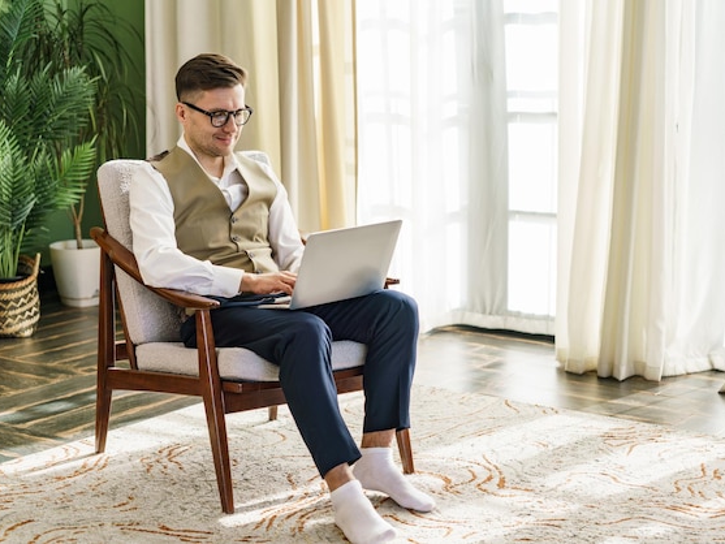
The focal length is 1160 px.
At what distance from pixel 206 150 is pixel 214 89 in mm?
166

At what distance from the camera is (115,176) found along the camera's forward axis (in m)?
3.08

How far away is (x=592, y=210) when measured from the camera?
13.0 feet

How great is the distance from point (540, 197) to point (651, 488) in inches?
73.1

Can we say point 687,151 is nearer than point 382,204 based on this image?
Yes

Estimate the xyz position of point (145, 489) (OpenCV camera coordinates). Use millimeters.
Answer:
(-544, 546, 2908)

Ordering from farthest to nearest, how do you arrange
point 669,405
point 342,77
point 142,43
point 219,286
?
point 142,43 → point 342,77 → point 669,405 → point 219,286

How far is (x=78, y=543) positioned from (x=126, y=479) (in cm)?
43

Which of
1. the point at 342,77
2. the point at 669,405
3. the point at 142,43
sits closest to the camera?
the point at 669,405

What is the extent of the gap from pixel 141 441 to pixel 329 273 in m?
0.88

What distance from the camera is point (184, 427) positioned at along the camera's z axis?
3439 mm

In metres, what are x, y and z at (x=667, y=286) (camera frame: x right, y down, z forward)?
(1.02, 0.05, 3.88)

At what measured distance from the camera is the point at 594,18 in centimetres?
388

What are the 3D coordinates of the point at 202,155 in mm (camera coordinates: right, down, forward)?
(-418, -304, 3030)

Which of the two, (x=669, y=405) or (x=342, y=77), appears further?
(x=342, y=77)

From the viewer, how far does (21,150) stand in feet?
15.5

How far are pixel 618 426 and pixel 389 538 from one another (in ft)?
3.67

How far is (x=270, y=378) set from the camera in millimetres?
2792

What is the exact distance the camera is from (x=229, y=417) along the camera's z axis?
3536mm

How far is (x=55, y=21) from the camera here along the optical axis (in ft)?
17.7

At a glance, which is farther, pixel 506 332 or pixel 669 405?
pixel 506 332

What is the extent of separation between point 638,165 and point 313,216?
1.40 m

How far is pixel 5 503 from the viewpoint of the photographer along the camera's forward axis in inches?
111
